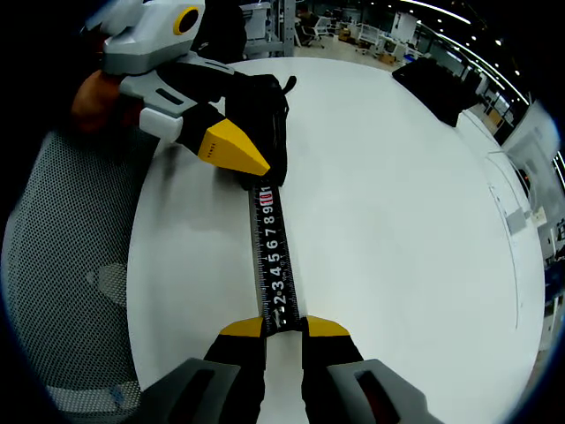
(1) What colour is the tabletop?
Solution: White
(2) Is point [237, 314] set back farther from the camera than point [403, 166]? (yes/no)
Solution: No.
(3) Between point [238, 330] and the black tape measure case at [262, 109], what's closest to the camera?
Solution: point [238, 330]
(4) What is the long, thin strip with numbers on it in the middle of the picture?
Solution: A measuring tape
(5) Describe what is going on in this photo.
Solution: Two grippers are working over a table in a large indoor room, with one at the bottom holding the end of a pulled-out measuring tape and another at the upper left by its case. A mesh chair is on the left, and desks and ceiling lights are visible in the background.
